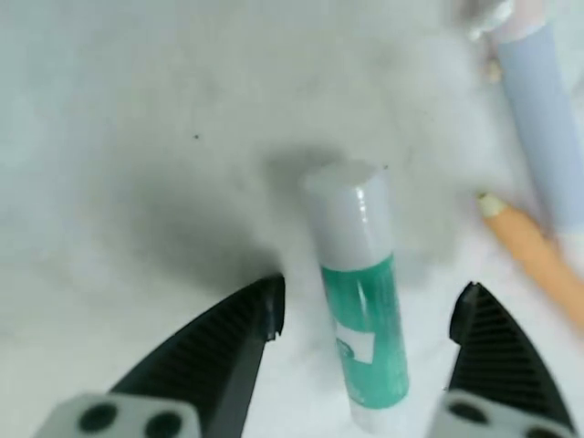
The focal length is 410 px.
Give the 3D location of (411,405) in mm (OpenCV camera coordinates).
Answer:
(46, 78, 173)

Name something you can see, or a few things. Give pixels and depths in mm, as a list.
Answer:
- green glue stick (351, 237): 119 mm

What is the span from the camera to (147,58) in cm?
10.1

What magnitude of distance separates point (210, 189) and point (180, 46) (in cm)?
3.8

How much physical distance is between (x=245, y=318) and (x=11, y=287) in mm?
67

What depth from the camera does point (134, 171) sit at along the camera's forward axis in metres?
0.110

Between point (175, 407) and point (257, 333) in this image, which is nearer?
point (175, 407)

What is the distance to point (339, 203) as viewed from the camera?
0.374 ft

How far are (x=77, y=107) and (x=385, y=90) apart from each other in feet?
0.266

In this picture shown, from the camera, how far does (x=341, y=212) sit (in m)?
0.115

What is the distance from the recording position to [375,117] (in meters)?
0.120

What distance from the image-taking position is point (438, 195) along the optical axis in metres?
0.136

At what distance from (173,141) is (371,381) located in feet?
0.333

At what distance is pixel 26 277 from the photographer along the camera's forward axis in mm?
115

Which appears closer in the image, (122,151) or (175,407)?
(175,407)

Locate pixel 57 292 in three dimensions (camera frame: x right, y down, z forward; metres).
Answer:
(-0.070, 0.021, 0.119)

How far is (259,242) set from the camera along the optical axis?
128 mm
